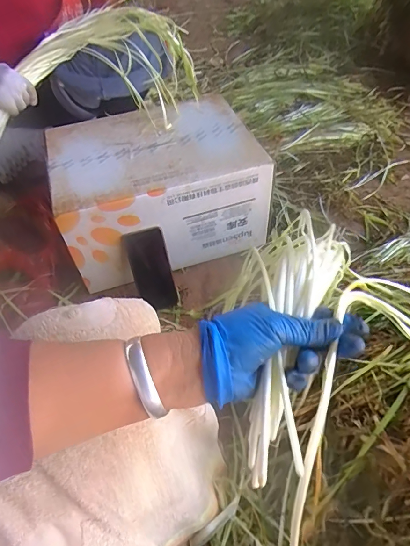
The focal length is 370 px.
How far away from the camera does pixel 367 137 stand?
1.161 metres

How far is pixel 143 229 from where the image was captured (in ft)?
2.441

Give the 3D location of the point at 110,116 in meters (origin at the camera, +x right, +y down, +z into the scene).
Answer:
(-0.226, -0.375, 0.891)

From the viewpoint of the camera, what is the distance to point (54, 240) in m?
0.910

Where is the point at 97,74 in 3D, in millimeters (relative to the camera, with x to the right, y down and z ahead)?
(-249, -459, 860)

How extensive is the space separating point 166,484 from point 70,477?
138 mm

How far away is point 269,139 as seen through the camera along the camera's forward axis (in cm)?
110.3

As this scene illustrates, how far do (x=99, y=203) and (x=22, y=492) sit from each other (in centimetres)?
50.4

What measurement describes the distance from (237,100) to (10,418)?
1168 millimetres

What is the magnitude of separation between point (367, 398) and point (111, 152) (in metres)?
0.669

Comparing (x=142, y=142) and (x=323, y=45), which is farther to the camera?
(x=323, y=45)

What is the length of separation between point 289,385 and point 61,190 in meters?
0.602

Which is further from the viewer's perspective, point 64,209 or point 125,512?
point 64,209

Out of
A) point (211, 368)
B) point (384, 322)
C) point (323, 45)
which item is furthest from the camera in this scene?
point (323, 45)

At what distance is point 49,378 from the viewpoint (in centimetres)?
26.2

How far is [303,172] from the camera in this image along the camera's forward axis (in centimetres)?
108.0

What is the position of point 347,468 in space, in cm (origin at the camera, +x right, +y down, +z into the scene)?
(18.4, 25.2, 48.1)

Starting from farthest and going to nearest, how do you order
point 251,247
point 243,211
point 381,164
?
point 381,164
point 251,247
point 243,211

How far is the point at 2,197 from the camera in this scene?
1046mm

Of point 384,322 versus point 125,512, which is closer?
point 125,512

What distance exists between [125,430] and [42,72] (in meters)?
0.789

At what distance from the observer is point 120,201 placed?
0.684 m

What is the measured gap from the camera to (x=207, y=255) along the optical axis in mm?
872
